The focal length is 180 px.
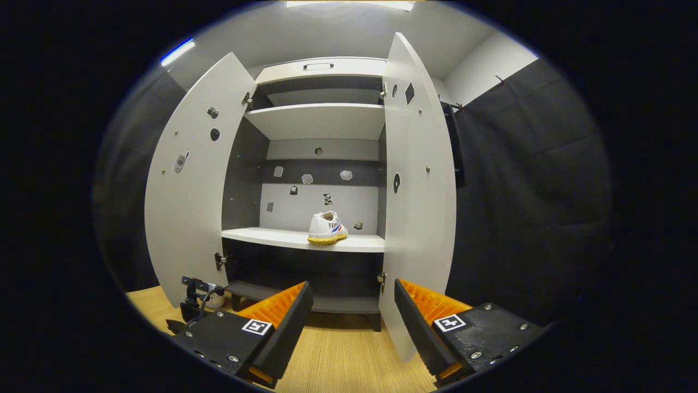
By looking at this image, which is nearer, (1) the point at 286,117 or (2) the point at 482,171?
(1) the point at 286,117

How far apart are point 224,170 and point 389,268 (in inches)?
21.78

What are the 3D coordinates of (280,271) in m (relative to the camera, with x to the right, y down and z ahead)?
(-0.305, 0.348, 0.666)

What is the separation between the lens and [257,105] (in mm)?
512

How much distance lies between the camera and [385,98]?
43.5cm

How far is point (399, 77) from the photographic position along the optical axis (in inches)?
10.91

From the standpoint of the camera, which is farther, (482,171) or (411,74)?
(482,171)

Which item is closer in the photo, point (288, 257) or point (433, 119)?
point (433, 119)

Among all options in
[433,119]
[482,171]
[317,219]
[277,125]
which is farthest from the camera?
[482,171]

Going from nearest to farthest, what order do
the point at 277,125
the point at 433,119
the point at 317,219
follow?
the point at 433,119, the point at 317,219, the point at 277,125

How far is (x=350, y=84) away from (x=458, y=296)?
1.305m

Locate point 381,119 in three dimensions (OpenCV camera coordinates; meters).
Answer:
(0.109, -0.316, 0.536)

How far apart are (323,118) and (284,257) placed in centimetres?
65.5

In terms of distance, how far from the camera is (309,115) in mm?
525

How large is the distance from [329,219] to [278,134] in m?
0.488

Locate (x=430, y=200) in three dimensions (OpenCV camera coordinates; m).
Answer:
(0.096, -0.001, 0.191)

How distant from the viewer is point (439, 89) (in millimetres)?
1435

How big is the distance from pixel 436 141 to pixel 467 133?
1.071 meters

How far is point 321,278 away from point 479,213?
88.2 centimetres

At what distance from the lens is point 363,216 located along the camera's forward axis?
686 millimetres

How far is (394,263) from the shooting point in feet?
1.041

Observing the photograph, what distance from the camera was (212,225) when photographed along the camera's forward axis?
15.45 inches

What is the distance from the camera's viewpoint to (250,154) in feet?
1.888
